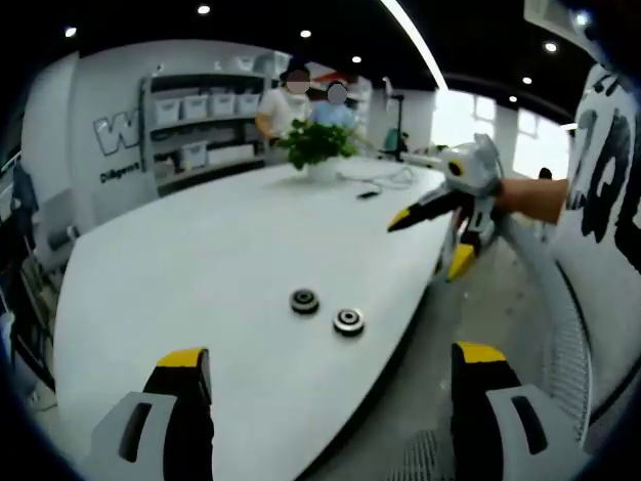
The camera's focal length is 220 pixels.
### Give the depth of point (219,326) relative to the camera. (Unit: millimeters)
~276 millimeters

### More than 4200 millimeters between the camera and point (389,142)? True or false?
false

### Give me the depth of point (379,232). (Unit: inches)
~21.5 inches

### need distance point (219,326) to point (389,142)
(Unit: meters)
~2.165 meters

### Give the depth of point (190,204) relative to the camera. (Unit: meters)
~0.774 meters

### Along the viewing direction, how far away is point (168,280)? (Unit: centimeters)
~35.8 centimeters

